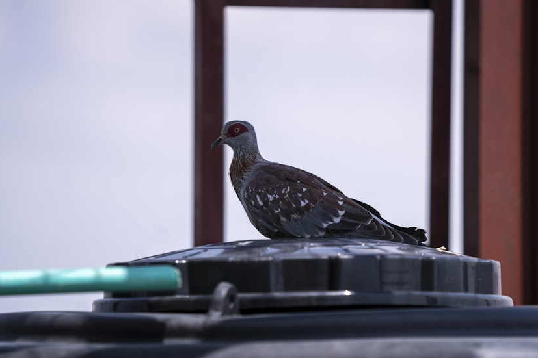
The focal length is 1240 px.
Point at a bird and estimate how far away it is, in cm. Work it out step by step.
Pixel: (300, 198)
Endpoints: (211, 147), (425, 245)
Apparent size = sqrt((425 - 211)^2 + (245 - 147)^2) = 235 px
Actual size ≈ 29.0 cm
Depth = focal length * actual size / apparent size = 1240 * 29.0 / 235 = 153.0 cm
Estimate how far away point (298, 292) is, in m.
1.039
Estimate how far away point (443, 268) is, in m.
1.075
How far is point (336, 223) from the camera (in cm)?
150.2
